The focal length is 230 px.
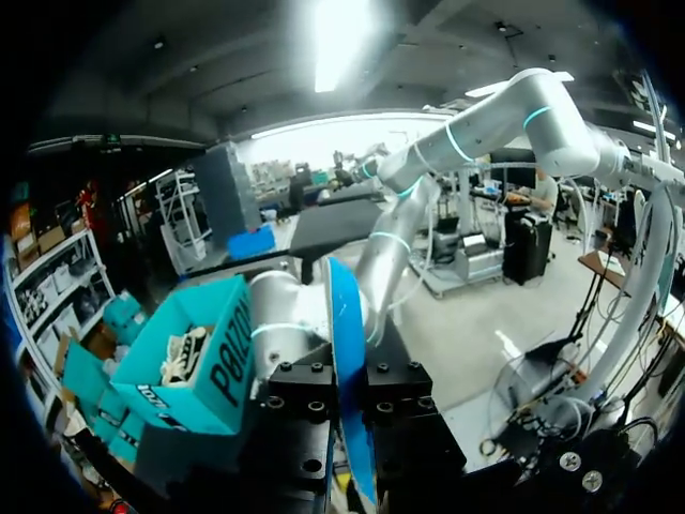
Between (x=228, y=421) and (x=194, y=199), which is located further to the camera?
(x=194, y=199)

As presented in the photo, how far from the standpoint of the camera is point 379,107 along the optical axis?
418.1 centimetres

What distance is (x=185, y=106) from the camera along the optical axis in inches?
102.98

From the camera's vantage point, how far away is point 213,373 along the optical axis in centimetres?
31.2

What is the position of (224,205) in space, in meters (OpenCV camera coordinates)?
(-0.974, -0.454, 1.541)

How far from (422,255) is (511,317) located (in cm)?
121.1

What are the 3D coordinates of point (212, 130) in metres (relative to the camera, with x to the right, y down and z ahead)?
(-2.999, -2.929, 3.677)

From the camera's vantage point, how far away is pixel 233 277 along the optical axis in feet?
1.941

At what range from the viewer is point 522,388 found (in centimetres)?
62.9

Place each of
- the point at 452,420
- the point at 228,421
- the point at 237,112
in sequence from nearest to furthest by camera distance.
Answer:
the point at 228,421
the point at 452,420
the point at 237,112

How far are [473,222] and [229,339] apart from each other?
2192 millimetres

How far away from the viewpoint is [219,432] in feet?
0.964

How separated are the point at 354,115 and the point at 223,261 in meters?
4.646

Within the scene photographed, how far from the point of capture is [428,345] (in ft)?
4.465

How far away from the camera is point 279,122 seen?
4206 mm

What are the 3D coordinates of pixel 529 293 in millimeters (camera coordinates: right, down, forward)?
(1609, 275, 1529)

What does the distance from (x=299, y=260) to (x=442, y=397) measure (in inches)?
44.63

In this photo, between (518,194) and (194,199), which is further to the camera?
(194,199)

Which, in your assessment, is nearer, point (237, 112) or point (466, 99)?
point (466, 99)

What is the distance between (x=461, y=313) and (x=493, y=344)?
0.392 meters

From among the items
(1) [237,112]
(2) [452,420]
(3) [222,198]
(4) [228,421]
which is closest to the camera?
(4) [228,421]

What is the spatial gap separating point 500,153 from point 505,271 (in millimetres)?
1133

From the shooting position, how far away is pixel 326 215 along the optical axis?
6.003ft
